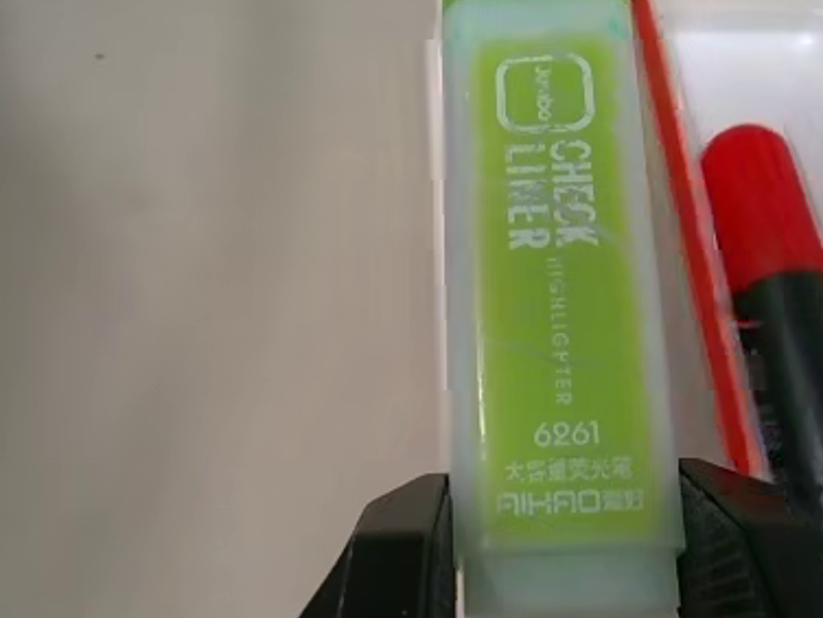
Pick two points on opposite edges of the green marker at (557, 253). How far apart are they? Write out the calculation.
Actual size ≈ 2.3 cm
Endpoints: (445, 261), (653, 248)
Size in pixels = √((653 - 445)² + (261 - 248)²) = 208 px
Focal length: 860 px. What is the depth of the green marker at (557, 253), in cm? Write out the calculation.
Depth = focal length · actual size / size in pixels = 860 · 2.3 / 208 = 9.5 cm
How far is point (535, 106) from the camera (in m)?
0.099
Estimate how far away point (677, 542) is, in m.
0.089
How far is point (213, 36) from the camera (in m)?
0.165
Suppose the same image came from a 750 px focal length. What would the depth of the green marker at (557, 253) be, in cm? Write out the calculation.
Depth = focal length · actual size / size in pixels = 750 · 2.3 / 208 = 8.3 cm
